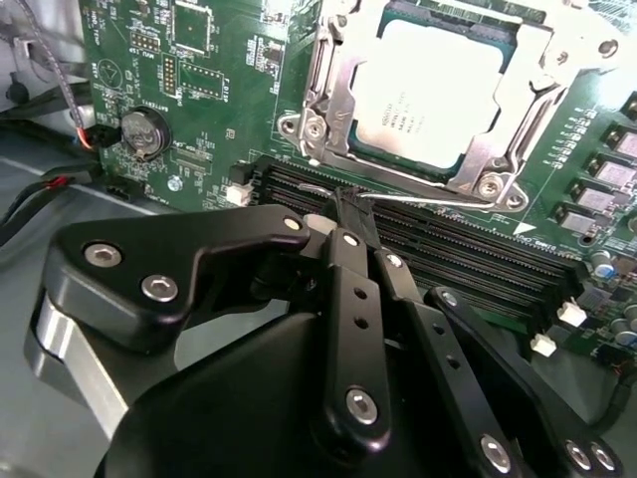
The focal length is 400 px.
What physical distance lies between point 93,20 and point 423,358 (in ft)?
0.591

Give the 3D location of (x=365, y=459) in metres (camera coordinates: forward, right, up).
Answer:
(0.060, 0.007, -0.034)

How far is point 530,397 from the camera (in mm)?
87

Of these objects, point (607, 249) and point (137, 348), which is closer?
point (137, 348)

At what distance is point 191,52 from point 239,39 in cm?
2.2

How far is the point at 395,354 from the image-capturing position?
0.302 feet

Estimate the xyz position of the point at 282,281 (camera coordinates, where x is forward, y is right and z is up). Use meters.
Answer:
(0.110, -0.010, -0.012)

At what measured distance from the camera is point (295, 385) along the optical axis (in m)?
0.070

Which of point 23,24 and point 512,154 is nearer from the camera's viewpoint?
point 512,154

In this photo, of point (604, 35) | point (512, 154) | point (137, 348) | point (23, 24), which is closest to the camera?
point (137, 348)

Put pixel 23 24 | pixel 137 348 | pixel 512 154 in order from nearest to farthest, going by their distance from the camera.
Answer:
pixel 137 348 → pixel 512 154 → pixel 23 24

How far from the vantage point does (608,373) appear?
0.179 meters

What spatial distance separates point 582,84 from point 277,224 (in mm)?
107

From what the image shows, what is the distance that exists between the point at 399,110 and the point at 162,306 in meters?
0.105

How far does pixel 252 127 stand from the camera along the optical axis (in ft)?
0.546

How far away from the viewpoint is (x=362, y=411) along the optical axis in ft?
0.204

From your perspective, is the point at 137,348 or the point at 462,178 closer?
the point at 137,348

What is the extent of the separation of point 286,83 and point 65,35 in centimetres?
11.7

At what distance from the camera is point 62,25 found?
180mm

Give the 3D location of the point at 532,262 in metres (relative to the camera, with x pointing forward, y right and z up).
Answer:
(0.160, 0.088, -0.010)

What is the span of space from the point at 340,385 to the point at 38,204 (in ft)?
0.564

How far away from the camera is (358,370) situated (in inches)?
2.72

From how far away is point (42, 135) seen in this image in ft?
0.726
